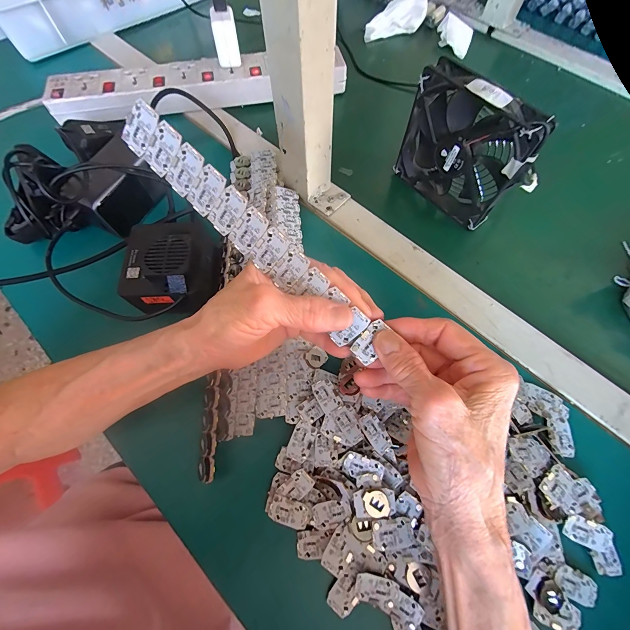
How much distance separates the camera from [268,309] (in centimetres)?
17.9

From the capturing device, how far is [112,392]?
22.1cm

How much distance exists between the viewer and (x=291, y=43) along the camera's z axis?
0.710 ft

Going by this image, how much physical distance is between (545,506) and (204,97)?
56.6cm

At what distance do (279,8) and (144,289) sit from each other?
231 mm

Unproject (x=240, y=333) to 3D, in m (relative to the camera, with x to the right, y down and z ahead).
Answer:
(-0.046, 0.012, 0.188)

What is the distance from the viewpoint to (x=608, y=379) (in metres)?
0.276

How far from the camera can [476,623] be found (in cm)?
15.1

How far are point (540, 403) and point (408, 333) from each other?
15.8 cm

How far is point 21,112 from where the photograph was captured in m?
0.395

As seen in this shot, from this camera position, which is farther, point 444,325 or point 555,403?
point 555,403

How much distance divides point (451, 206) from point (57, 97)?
50.6 cm

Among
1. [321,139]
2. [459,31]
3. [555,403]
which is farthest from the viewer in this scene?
[459,31]

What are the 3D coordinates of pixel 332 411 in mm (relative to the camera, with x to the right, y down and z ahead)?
(15, 78, 244)

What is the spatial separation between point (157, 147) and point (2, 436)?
0.768 ft

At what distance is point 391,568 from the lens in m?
0.216

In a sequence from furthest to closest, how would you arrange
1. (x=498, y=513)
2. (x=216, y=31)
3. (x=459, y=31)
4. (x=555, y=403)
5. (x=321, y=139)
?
(x=459, y=31) > (x=216, y=31) > (x=321, y=139) > (x=555, y=403) > (x=498, y=513)

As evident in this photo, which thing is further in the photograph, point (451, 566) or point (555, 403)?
point (555, 403)

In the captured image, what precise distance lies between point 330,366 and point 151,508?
26.8cm

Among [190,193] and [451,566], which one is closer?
[451,566]

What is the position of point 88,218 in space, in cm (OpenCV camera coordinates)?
(-25.4, -10.8, 33.7)

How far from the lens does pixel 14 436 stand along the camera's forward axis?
221mm

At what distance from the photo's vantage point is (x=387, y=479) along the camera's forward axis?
0.227 metres
